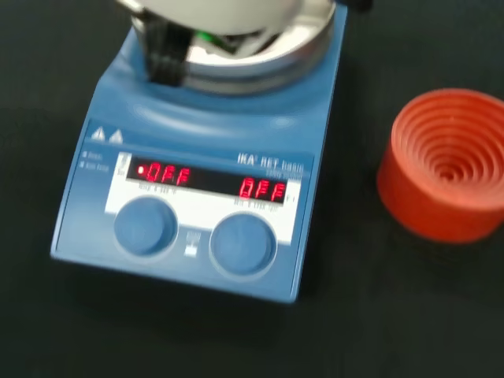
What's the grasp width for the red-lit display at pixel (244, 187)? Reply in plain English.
1.3 centimetres wide.
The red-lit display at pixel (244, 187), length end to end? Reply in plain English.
around 9.9 centimetres
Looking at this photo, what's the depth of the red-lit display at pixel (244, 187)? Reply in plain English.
Around 29.7 centimetres.
